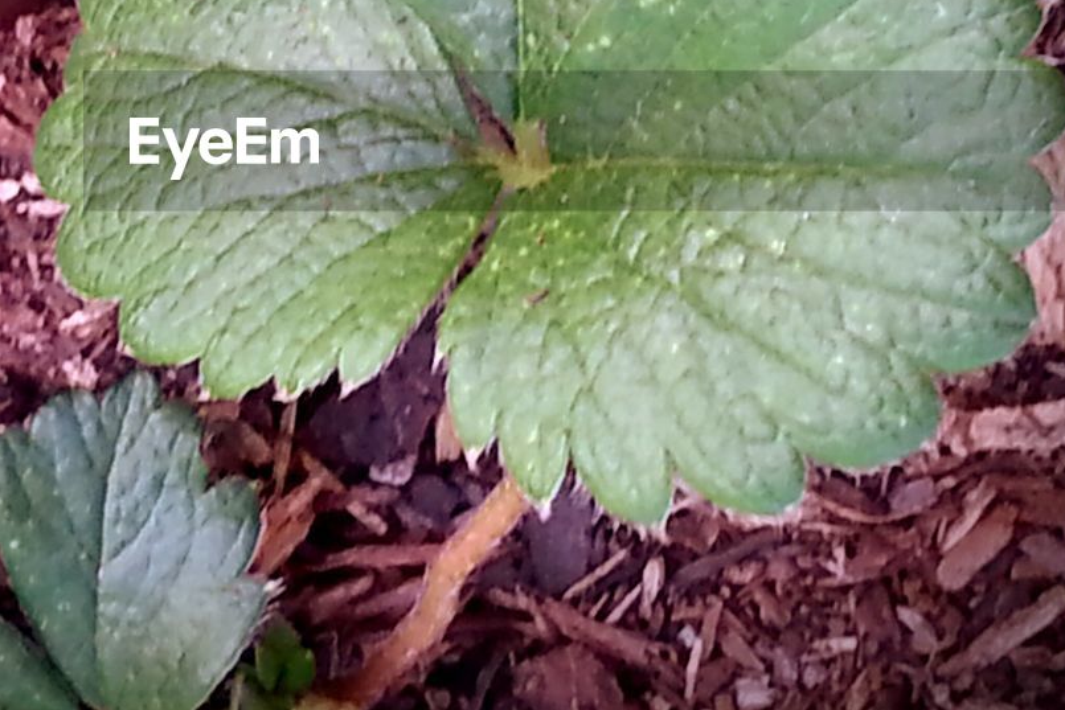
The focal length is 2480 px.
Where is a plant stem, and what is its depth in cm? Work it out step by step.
Pixel: (438, 598)
Edge pixels: (359, 704), (519, 485)
Apparent span = √((519 − 359)² + (704 − 485)²) = 271 px
Physical span ≈ 2.8 cm
Distance = focal length × physical span / apparent span = 2480 × 2.8 / 271 = 25.6 cm
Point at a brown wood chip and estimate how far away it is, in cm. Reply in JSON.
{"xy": [1010, 633], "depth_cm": 26.9}
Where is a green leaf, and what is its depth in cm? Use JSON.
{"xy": [127, 550], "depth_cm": 25.6}
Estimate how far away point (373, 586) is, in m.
0.27
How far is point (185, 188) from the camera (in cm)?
25.1
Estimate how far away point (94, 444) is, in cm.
25.9
